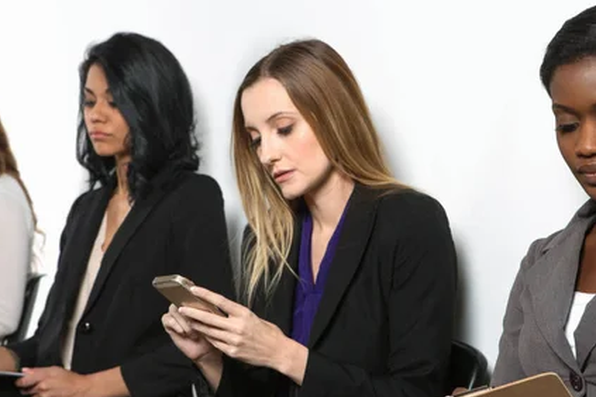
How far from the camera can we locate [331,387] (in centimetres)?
247

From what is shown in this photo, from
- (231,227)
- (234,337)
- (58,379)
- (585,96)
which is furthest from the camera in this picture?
(231,227)

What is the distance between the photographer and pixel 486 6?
110 inches

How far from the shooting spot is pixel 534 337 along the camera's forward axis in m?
2.16

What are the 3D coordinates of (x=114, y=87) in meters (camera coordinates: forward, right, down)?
(3.43, -0.54, -0.32)

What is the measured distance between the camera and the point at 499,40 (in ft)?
9.06

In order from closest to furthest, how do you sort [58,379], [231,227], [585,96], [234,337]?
[585,96], [234,337], [58,379], [231,227]

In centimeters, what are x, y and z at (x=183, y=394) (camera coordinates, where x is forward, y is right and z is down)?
(325, -32, 55)

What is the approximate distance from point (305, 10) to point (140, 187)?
0.72m

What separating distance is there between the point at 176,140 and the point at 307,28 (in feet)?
1.67

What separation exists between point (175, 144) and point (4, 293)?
830 millimetres

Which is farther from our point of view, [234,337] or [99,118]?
[99,118]

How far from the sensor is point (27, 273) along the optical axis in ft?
12.9

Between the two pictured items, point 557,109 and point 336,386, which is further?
point 336,386

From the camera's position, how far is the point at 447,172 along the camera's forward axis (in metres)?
2.97

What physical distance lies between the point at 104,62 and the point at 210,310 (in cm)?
127

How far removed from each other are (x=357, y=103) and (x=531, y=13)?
46 cm

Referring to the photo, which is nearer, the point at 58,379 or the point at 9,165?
the point at 58,379

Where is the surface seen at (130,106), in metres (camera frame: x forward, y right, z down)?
(3.42, -0.49, -0.27)

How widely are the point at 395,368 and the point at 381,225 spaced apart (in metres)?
0.32

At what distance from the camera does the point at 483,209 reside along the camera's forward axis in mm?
2879

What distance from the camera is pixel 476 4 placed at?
9.25ft

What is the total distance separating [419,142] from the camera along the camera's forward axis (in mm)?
3039
